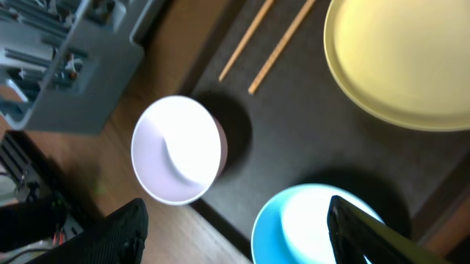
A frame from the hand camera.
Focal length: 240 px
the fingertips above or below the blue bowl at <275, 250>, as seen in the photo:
above
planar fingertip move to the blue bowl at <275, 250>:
right 1.7 inches and down 5.6 inches
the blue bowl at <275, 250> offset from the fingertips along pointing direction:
3.9 inches
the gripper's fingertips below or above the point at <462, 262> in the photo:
above
